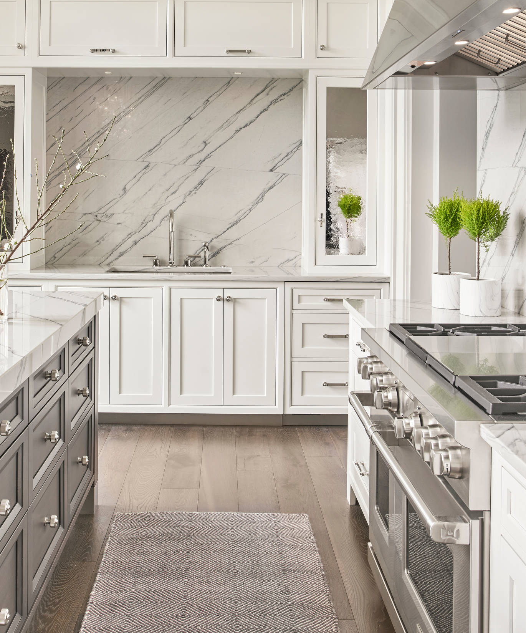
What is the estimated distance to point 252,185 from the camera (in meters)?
4.59

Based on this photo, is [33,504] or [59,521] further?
[59,521]

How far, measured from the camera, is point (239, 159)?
457 cm

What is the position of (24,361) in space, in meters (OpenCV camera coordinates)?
(-0.57, 0.11, 1.70)

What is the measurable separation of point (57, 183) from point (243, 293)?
148 cm

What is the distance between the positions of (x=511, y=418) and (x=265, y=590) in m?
1.31

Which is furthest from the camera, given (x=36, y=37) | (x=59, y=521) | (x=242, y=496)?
(x=36, y=37)

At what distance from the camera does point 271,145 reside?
4562 mm

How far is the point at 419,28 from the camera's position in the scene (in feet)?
6.26

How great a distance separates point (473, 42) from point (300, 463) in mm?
2124

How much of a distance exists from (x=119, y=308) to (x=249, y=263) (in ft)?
3.27

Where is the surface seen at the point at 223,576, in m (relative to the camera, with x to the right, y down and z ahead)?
(-0.14, 0.87, 2.48)

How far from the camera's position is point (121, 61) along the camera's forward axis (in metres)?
3.95

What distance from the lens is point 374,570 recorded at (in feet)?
7.82

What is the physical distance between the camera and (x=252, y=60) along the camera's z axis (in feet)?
13.1

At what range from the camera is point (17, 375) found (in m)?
1.63

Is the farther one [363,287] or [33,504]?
[363,287]

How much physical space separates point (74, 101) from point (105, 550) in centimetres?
295

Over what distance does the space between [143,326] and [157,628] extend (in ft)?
6.87

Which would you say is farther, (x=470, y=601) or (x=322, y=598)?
(x=322, y=598)

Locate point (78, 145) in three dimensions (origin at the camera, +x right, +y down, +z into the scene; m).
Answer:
(-1.18, -1.09, 4.51)

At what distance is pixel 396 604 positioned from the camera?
6.63 ft

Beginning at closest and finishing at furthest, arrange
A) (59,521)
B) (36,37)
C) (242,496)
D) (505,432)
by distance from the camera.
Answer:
(505,432) → (59,521) → (242,496) → (36,37)
